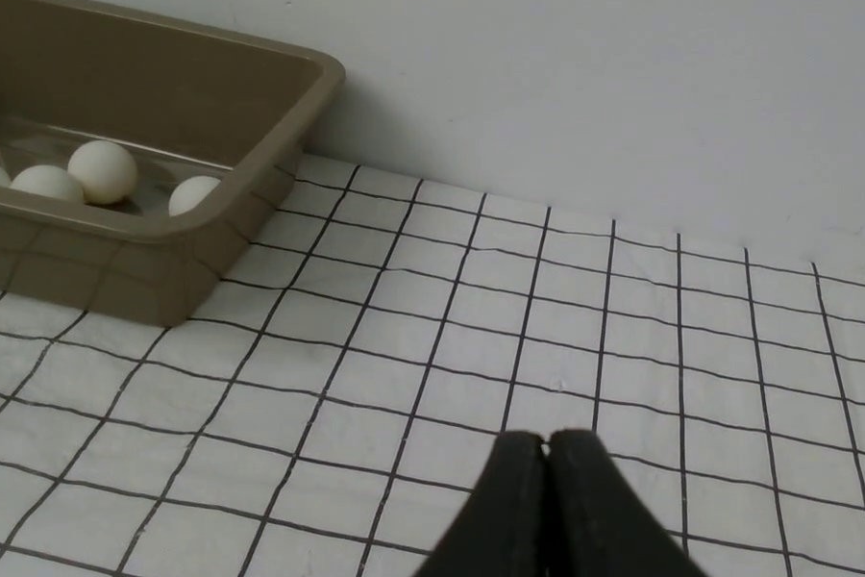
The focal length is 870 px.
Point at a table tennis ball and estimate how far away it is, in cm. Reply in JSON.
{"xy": [103, 170], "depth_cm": 54.5}
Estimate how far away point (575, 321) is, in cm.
53.8
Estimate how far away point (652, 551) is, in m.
0.084
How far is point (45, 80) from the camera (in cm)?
61.4
